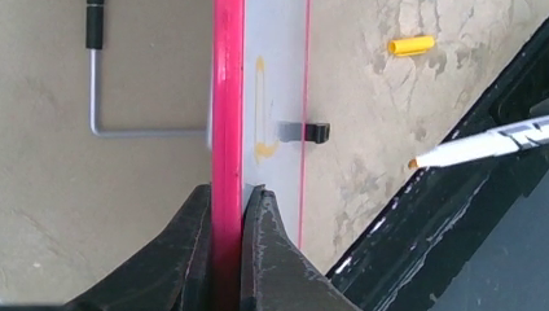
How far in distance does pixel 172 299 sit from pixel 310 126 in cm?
35.4

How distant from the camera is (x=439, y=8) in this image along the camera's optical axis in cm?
47.7

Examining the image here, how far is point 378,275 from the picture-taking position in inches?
19.54

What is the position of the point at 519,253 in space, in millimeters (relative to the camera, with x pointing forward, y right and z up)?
(589, 254, -100)

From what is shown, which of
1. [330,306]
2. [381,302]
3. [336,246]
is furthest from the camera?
[381,302]

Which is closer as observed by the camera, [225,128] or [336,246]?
[225,128]

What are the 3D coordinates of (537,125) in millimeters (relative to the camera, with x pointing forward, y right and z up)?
(212, 100, 12)

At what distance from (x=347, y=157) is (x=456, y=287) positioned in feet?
0.627

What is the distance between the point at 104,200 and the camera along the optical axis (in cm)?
36.4

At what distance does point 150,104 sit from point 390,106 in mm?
208

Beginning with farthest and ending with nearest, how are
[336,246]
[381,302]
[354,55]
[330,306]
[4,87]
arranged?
[381,302] → [336,246] → [354,55] → [4,87] → [330,306]

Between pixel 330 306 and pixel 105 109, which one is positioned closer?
pixel 330 306

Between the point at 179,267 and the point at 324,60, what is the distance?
35.3 cm

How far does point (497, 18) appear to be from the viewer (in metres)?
0.516

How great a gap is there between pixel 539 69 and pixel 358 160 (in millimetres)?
226

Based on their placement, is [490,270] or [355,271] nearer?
[355,271]

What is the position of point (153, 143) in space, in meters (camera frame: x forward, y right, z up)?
(0.373, -0.081, 0.009)

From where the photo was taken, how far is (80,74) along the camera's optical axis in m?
0.340

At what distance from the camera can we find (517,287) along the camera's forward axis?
598 mm

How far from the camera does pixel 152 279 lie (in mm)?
86

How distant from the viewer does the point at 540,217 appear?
1.959 ft

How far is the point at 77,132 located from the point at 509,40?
1.334 feet

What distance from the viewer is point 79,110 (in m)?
0.344
